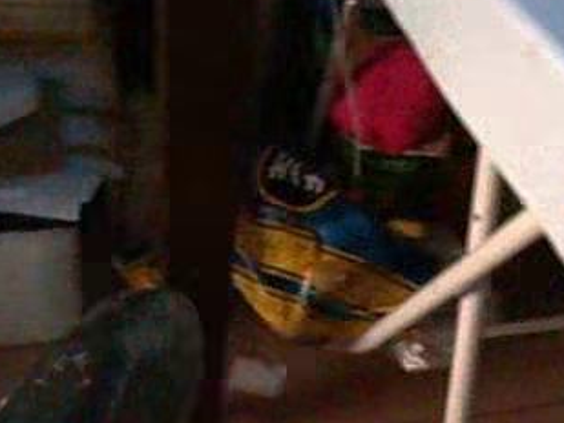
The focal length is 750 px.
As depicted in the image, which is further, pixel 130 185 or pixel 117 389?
pixel 130 185

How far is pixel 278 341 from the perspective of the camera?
3.185 feet

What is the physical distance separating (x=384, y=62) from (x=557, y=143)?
0.753 m

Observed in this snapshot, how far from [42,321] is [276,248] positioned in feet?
0.988

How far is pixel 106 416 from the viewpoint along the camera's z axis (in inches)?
2.72

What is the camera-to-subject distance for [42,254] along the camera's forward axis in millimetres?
849

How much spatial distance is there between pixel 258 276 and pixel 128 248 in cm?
17.2

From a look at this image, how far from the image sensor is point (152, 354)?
8.2cm

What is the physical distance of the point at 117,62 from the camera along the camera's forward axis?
97.7 centimetres

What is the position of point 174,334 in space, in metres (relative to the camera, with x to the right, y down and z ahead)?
(-0.013, 0.015, 0.091)

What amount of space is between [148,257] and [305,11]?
0.411 m

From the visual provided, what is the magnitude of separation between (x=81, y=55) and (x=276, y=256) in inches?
13.49

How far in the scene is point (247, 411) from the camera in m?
0.901

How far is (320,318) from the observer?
0.868m

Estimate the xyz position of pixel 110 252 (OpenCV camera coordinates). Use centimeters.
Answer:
(-20.9, 5.3, 93.8)

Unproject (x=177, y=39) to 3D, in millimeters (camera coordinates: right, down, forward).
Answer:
(-66, -111, 507)

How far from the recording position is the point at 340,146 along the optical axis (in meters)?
0.977

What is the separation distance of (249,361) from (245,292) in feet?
0.364

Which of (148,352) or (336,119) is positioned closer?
(148,352)

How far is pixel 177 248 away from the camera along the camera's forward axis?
644mm
